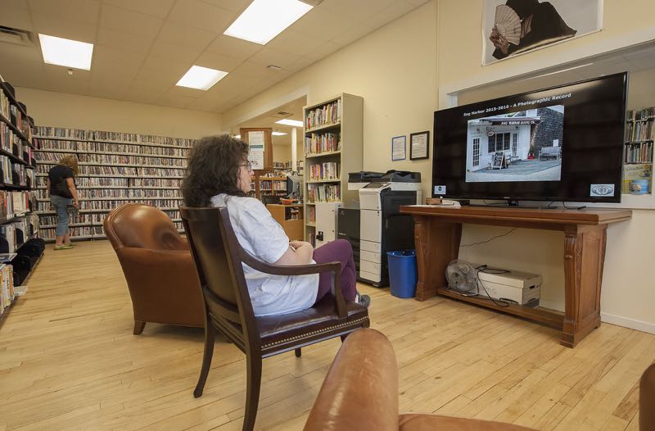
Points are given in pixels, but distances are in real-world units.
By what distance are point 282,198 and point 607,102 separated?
14.0 ft

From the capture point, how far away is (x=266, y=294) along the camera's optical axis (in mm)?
1357

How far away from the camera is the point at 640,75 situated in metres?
2.93

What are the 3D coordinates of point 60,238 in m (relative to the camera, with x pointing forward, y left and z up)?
(5.76, 4.61, -0.39)

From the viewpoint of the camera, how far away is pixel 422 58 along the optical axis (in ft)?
11.4

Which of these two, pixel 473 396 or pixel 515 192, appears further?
pixel 515 192

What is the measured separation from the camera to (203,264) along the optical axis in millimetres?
1451

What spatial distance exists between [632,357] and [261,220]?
223cm

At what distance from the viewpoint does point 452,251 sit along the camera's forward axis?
3.19 meters

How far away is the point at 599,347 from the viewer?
2045 millimetres

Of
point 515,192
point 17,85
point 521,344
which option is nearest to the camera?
point 521,344

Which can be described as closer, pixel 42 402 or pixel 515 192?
pixel 42 402

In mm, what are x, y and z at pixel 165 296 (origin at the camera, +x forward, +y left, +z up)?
(2154, 1046, -522)

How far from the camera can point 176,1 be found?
11.2 feet

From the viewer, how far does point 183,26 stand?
3947 millimetres

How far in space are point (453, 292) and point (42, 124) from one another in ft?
25.8

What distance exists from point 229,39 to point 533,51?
3441mm

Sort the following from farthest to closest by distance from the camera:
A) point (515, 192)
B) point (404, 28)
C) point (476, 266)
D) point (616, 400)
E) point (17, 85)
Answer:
point (17, 85) > point (404, 28) > point (476, 266) > point (515, 192) > point (616, 400)

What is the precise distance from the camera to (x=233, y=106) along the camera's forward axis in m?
7.51

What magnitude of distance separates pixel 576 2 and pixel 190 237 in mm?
3068

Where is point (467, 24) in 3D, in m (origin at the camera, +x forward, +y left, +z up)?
(3.06, -1.28, 1.76)

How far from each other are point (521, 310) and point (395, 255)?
1073 mm

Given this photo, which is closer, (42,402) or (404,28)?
(42,402)
